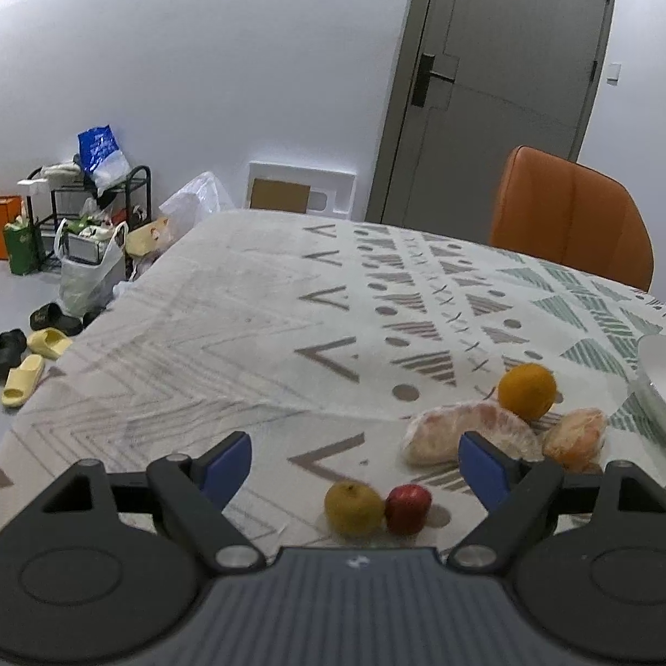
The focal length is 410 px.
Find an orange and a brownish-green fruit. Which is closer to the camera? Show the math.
Orange: pixel (526, 390), depth ~ 25.2 cm
Brownish-green fruit: pixel (354, 505), depth ~ 17.3 cm
Comparison: 17.3 < 25.2
Closer: brownish-green fruit
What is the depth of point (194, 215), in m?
1.478
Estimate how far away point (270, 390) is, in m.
0.247
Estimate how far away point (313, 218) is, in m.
0.525
